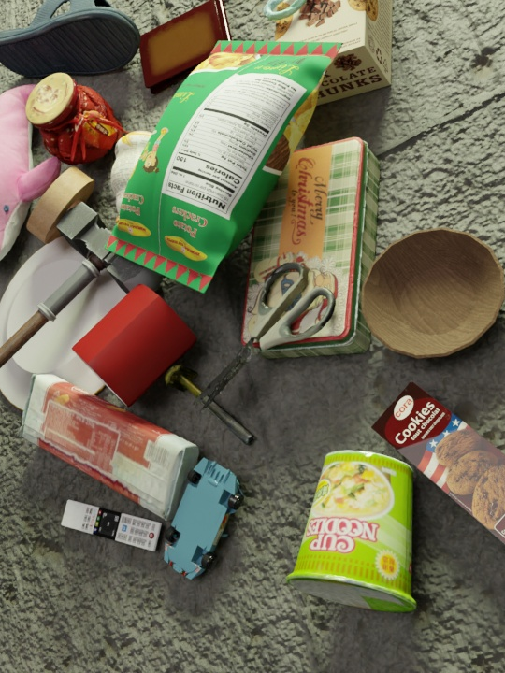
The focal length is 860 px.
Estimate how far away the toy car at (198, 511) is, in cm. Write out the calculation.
Opposite edges: (225, 468), (175, 570)
Physical size across the line of sight ≈ 10.6 cm
Size in the image = √((225 - 175)² + (570 - 468)²) = 114 px
Depth = focal length · physical size / size in the image = 860 · 10.6 / 114 = 80.0 cm
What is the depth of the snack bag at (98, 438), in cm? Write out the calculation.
Opposite edges: (25, 406), (185, 484)
Physical size across the line of sight ≈ 18.3 cm
Size in the image = √((185 - 25)² + (484 - 406)²) = 178 px
Depth = focal length · physical size / size in the image = 860 · 18.3 / 178 = 88.4 cm
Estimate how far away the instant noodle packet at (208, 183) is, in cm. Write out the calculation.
Opposite edges: (280, 41), (154, 272)
Physical size across the line of sight ≈ 25.8 cm
Size in the image = √((280 - 154)² + (272 - 41)²) = 263 px
Depth = focal length · physical size / size in the image = 860 · 25.8 / 263 = 84.4 cm
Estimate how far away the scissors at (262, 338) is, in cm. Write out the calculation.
Opposite edges: (289, 262), (207, 407)
Physical size across the line of sight ≈ 15.2 cm
Size in the image = √((289 - 207)² + (407 - 262)²) = 167 px
Depth = focal length · physical size / size in the image = 860 · 15.2 / 167 = 78.3 cm
